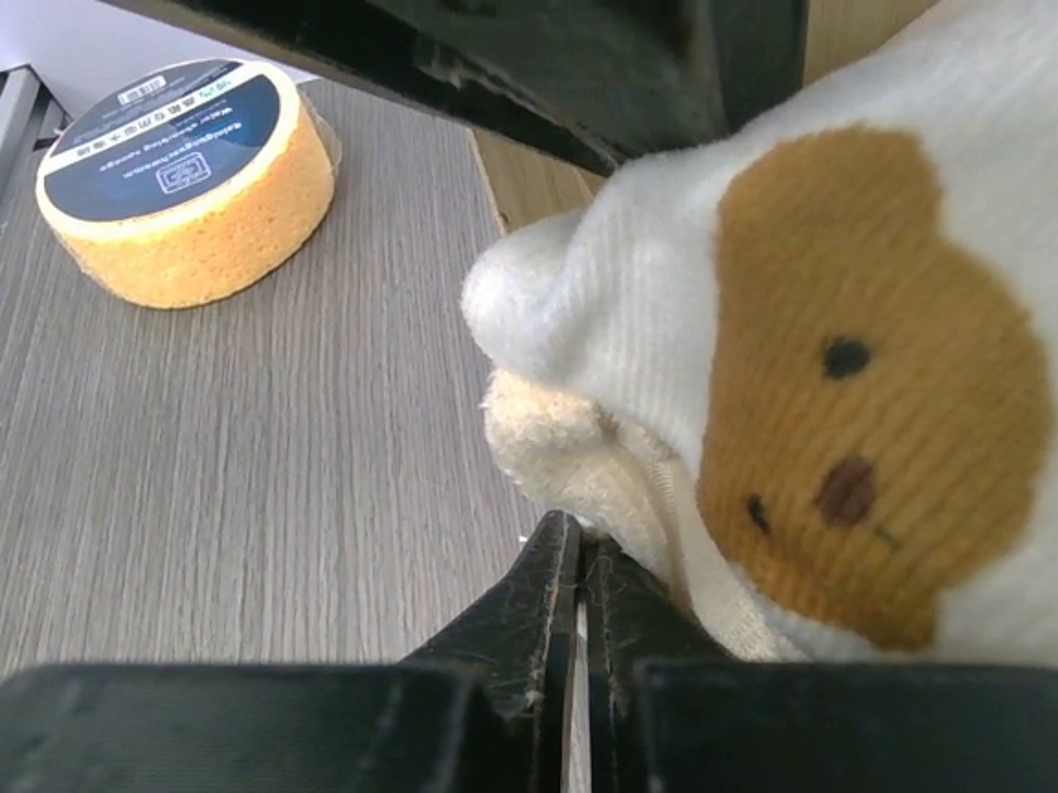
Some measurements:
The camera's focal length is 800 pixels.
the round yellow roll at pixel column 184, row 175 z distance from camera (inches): 11.4
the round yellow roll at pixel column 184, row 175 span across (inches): 4.1
